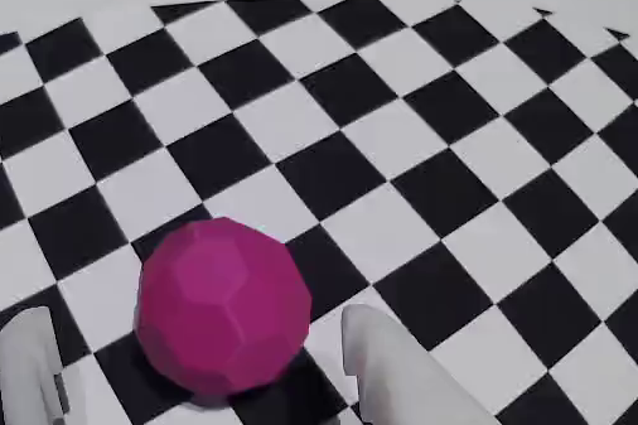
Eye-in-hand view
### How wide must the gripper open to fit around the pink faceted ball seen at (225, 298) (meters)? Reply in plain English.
The pink faceted ball seen at (225, 298) measures 0.032 m across.

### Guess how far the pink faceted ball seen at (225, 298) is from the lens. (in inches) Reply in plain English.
The z-distance from the camera to the pink faceted ball seen at (225, 298) is 4.6 in.

